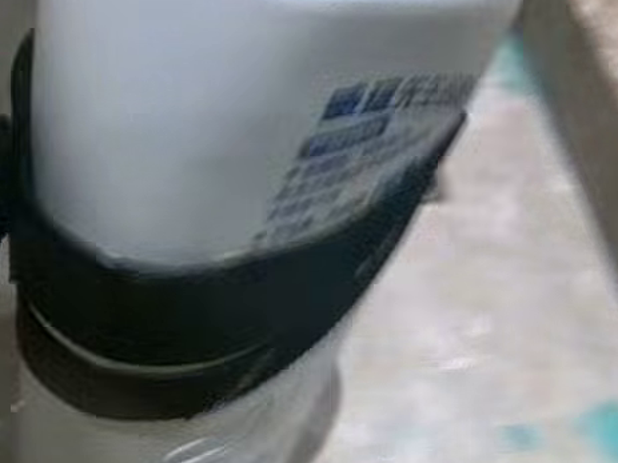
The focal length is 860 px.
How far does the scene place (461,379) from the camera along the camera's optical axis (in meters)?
0.332

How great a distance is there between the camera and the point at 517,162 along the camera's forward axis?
0.408 metres

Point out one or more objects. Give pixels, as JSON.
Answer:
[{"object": "white cleaner", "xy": [268, 36]}]

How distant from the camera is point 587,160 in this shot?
40.2 centimetres

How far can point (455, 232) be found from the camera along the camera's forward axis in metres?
0.375

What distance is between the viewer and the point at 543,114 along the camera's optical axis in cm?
43.1

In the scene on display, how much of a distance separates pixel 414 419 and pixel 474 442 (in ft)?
0.077

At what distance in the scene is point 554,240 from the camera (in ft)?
1.263

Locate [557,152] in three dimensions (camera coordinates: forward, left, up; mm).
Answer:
(417, -119, 38)

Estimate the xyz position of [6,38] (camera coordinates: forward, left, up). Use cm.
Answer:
(37.8, 13.7, 8.7)

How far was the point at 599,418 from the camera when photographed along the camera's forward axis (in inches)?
13.26

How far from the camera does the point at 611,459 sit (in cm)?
32.8
